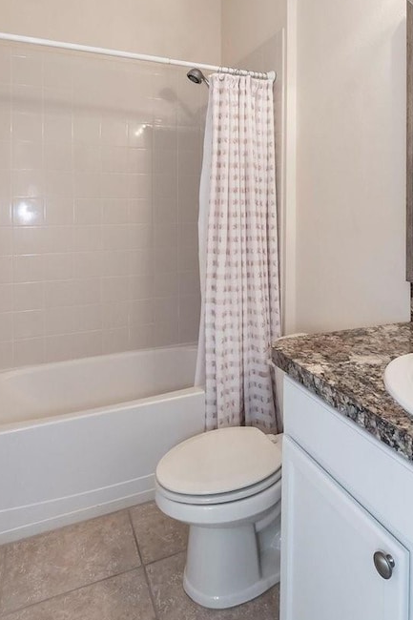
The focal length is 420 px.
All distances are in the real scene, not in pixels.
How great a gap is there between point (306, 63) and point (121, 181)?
1.22 metres

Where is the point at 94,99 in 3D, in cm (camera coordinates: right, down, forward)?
(-63, -119, 231)

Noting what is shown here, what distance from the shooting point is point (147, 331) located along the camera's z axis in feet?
8.69

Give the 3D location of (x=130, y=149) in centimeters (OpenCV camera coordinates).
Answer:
(-44, -95, 242)

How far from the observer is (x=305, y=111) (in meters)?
1.72

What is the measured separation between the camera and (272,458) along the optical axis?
1.46 metres

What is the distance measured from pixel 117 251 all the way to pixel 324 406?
188cm

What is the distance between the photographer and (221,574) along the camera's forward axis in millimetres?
1469

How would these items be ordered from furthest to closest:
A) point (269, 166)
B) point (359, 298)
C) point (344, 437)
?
point (269, 166) → point (359, 298) → point (344, 437)

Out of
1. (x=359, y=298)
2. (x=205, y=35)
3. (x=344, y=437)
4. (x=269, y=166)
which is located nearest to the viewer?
(x=344, y=437)

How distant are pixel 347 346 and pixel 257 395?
40.6 inches

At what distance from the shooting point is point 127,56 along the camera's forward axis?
175cm

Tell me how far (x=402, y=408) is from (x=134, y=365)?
79.7 inches

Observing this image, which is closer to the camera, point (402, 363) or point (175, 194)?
point (402, 363)

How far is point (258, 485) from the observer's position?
4.53ft

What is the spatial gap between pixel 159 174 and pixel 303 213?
1.06m

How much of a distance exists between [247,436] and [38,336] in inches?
53.6

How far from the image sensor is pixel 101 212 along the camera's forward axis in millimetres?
2420

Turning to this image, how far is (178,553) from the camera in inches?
67.1

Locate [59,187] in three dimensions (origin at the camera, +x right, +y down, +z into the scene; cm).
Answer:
(-80, -68, 232)

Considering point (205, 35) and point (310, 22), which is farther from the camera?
point (205, 35)

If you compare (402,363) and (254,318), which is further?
(254,318)

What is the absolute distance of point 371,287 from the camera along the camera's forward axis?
1449mm
